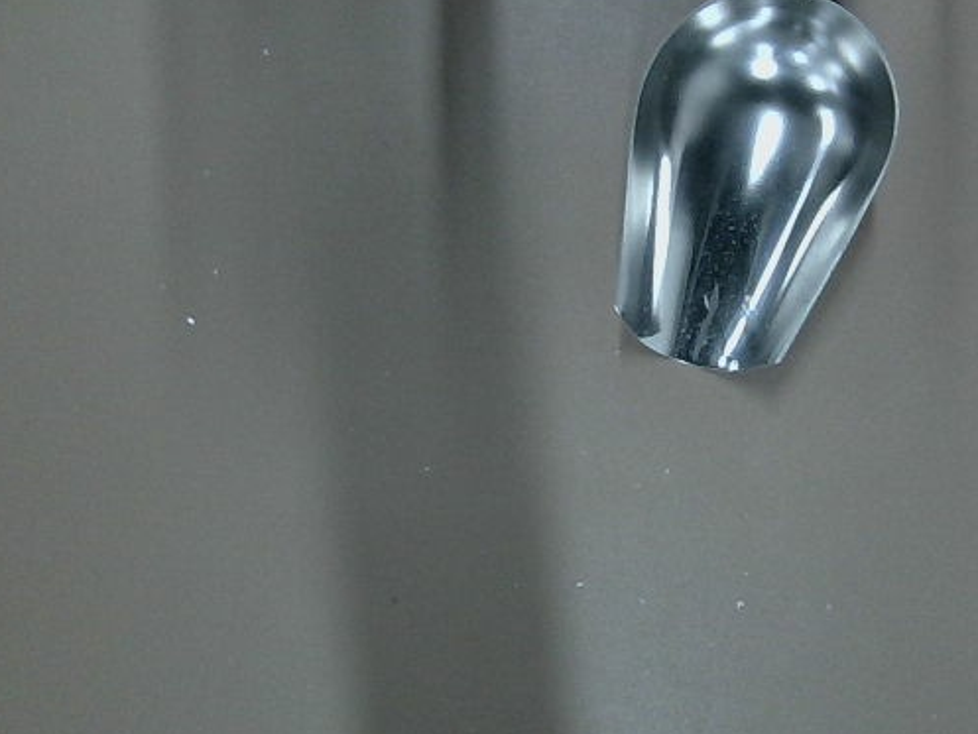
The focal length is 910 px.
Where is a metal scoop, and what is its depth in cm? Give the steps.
Location: (766, 109)
Endpoints: (650, 71), (889, 151)
Size in pixels = sqrt((889 - 650)^2 + (151 - 71)^2) = 252 px
Real size ≈ 9.7 cm
Depth = focal length * real size / size in pixels = 910 * 9.7 / 252 = 35.0 cm
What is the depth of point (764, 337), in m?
0.364
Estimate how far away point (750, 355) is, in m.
0.367
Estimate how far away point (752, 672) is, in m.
0.382
